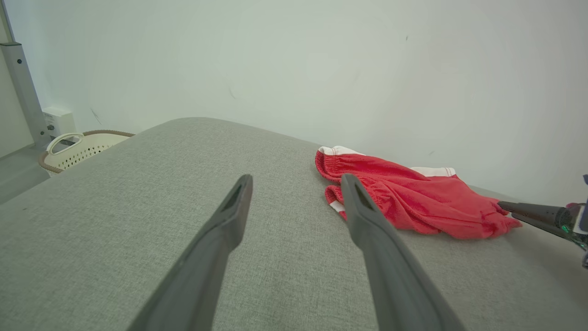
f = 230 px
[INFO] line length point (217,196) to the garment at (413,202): 22 cm
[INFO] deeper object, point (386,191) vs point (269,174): point (269,174)
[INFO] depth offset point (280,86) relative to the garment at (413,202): 31 cm
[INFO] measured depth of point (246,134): 41 cm
